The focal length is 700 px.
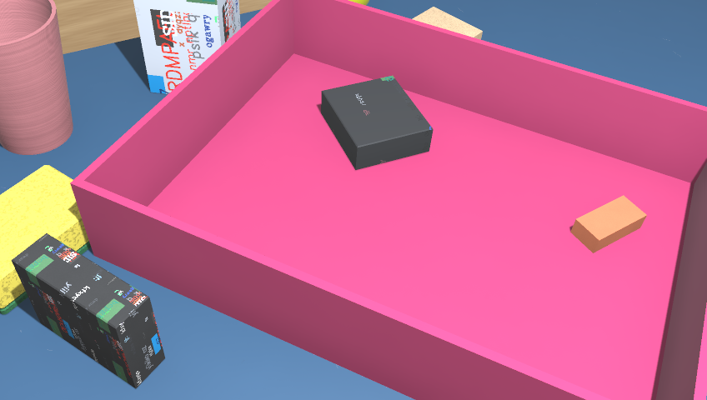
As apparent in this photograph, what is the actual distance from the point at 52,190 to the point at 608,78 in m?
0.442

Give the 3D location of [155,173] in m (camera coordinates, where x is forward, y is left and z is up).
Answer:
(0.539, 0.152, 0.020)

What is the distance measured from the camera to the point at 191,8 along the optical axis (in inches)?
22.78

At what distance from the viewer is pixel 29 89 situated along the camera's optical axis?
53.2cm

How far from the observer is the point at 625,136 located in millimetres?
597

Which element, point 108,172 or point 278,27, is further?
point 278,27

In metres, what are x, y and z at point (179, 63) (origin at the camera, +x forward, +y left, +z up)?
(0.620, 0.154, 0.121)

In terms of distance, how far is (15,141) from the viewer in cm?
56.8

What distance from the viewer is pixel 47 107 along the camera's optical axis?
0.555 meters

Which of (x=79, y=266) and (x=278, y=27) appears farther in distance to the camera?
(x=278, y=27)

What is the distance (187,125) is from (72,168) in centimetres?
10.5

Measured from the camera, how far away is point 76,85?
64.9cm

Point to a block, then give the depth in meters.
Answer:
(608,223), 0.539 meters

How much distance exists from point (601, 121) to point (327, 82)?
251 mm

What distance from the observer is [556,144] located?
62.4 centimetres

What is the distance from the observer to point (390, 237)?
53.7 centimetres

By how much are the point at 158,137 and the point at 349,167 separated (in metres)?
0.157

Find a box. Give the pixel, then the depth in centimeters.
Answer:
[91, 309], 39.9 centimeters

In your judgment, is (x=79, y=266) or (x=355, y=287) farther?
(x=355, y=287)
